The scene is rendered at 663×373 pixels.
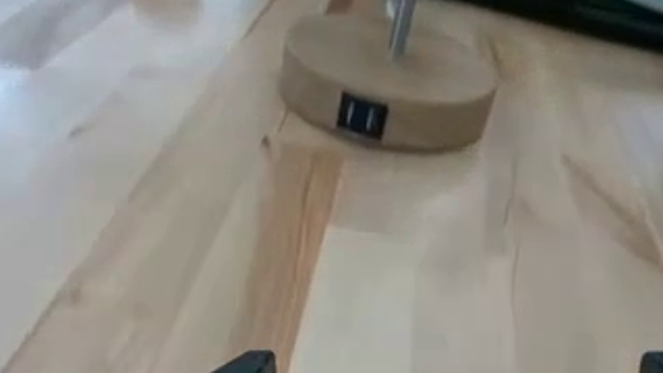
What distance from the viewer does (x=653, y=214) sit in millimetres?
397

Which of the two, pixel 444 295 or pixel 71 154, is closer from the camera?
pixel 444 295

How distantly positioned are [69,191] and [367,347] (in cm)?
15.8

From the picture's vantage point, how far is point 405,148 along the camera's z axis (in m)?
0.41

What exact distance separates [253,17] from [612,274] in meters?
0.35

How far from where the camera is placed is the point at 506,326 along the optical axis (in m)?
0.29

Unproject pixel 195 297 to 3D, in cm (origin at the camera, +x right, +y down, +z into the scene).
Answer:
(-5.5, 4.6, 27.6)

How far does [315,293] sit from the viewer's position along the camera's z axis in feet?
0.95

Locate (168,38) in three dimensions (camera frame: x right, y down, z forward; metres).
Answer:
(-0.110, -0.100, 0.487)

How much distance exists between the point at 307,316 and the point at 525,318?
10.1cm

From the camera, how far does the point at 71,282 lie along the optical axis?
0.896 feet

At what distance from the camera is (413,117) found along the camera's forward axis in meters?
0.40

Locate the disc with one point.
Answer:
(392, 75)

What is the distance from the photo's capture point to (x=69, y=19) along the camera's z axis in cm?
48.4

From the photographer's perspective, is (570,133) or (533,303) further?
(570,133)

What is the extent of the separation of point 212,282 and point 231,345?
0.04 m

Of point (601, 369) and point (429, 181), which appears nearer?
point (601, 369)

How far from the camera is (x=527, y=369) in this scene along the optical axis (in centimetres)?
26.8
